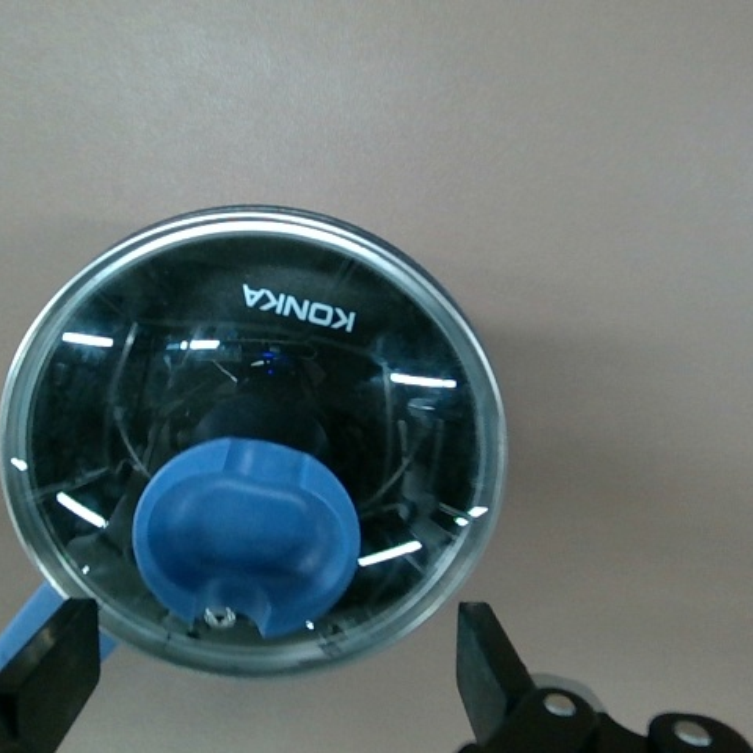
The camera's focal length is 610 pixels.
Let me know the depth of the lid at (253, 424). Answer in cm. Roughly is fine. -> approx. 20 cm
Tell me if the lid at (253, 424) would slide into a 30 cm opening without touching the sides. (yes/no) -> yes
